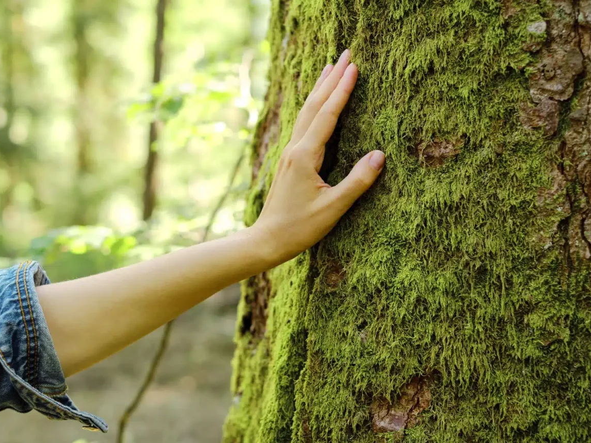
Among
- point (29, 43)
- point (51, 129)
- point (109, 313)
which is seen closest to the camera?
point (109, 313)

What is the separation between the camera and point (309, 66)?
1349mm

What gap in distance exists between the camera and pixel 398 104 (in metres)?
1.12

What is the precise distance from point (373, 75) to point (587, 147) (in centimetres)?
49

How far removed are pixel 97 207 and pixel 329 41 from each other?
10.9 metres

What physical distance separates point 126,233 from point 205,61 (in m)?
1.17

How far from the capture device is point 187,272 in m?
1.18

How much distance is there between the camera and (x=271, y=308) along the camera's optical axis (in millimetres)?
1567

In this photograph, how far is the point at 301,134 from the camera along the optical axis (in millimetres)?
1242

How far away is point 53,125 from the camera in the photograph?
1715 centimetres

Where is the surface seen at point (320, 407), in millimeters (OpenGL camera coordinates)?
(62, -465, -1180)

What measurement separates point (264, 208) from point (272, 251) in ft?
0.41

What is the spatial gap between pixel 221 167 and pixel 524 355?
8.46 metres

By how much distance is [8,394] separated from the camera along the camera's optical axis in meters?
1.08

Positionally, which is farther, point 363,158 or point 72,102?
point 72,102

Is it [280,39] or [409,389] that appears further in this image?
[280,39]

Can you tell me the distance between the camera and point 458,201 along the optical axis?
41.3 inches

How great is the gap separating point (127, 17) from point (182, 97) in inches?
451

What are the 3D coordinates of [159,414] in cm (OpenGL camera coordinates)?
(-154, -217, -524)

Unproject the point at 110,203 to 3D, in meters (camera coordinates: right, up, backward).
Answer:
(-4.73, 0.46, -11.78)

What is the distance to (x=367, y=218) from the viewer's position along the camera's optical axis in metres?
1.18

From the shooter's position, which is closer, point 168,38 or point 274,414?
point 274,414

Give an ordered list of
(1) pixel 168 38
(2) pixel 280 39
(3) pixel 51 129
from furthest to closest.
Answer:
1. (3) pixel 51 129
2. (1) pixel 168 38
3. (2) pixel 280 39
